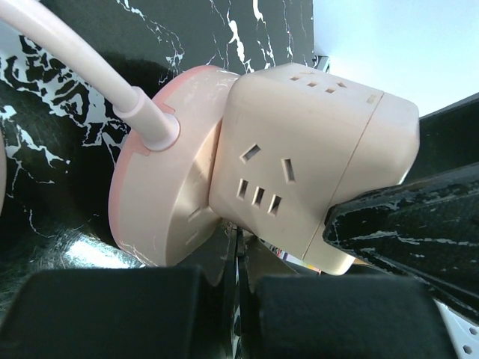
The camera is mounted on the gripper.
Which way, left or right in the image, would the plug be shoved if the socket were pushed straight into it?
right
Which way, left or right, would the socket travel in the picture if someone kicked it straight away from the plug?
left
